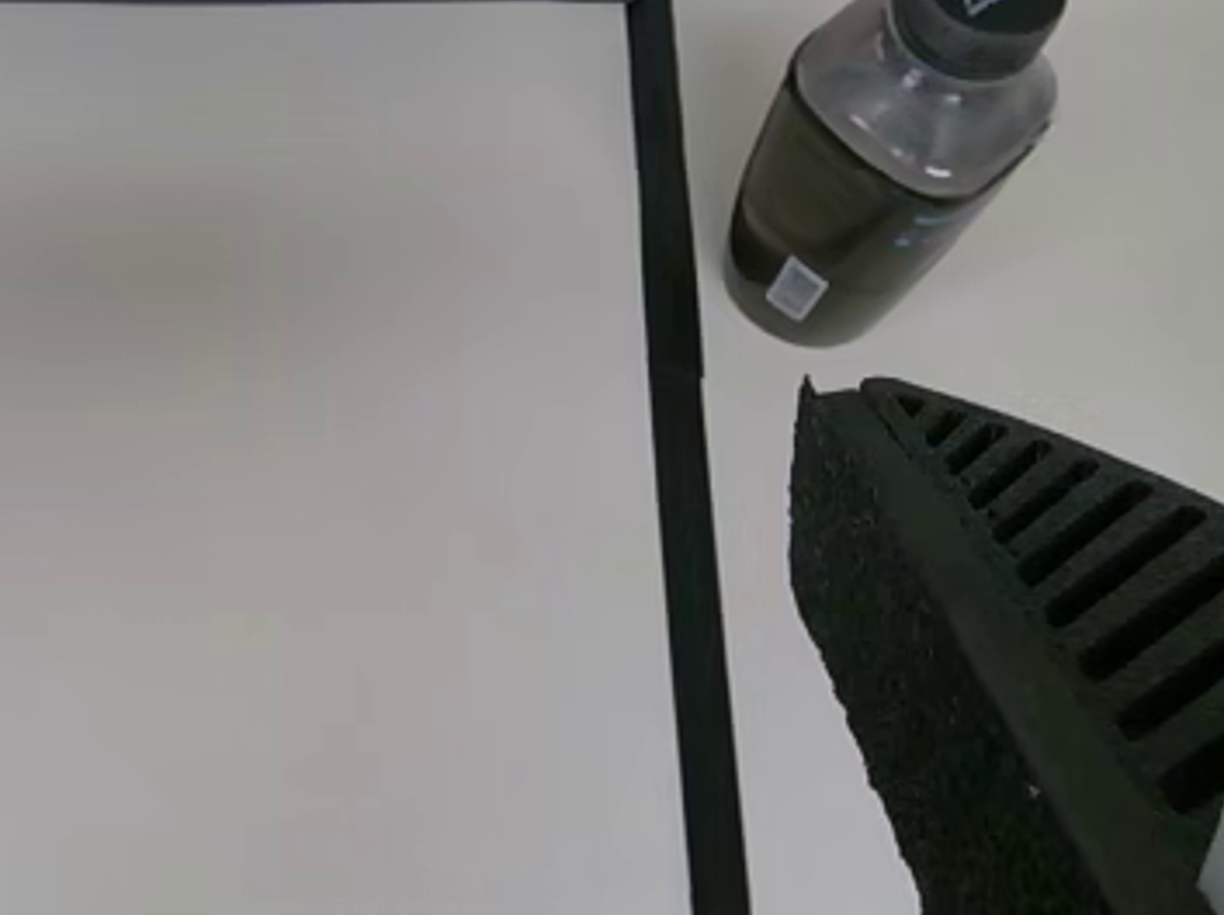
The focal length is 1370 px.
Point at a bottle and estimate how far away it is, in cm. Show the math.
Pixel: (913, 95)
Endpoints: (798, 48), (983, 204)
Size in pixels = √((983 - 798)² + (204 - 48)²) = 242 px
True size ≈ 6.8 cm
Distance = focal length × true size / size in pixels = 1370 × 6.8 / 242 = 38.5 cm
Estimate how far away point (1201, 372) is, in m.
0.484
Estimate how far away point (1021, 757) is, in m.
0.074
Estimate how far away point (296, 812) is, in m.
0.407
